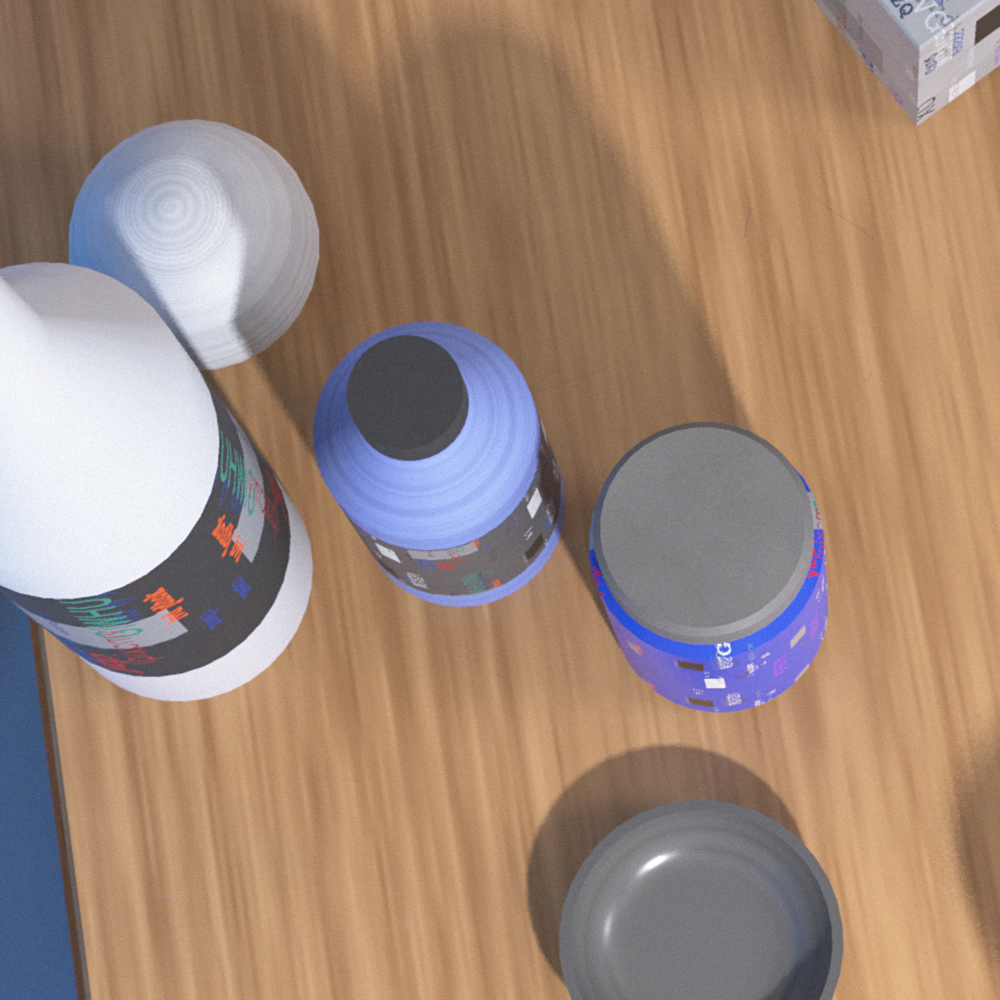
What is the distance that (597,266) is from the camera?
103.2 centimetres

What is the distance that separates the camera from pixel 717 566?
0.896 m

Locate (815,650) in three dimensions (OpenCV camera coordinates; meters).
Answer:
(0.089, 0.042, 0.986)

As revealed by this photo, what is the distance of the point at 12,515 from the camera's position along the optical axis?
32.19 inches

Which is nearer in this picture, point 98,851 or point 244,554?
point 244,554

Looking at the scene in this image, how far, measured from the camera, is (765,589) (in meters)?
0.893

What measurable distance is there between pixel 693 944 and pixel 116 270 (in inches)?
9.73

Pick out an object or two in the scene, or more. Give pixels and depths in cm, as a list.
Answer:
- bottle [441, 462]: 90.8 cm
- ball [202, 235]: 97.2 cm

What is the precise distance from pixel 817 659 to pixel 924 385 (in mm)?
86

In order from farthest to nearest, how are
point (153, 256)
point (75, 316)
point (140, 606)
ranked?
point (153, 256) → point (140, 606) → point (75, 316)

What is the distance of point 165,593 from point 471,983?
16.6cm

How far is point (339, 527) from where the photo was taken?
102.2 centimetres

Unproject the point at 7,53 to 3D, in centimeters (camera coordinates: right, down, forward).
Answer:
(-14.9, -13.5, 106.6)

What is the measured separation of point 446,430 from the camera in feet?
2.921

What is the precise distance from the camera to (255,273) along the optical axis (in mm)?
980

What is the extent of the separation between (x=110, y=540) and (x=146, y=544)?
0.061ft

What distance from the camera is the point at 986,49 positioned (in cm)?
100.9

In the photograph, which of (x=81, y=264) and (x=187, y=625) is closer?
(x=187, y=625)
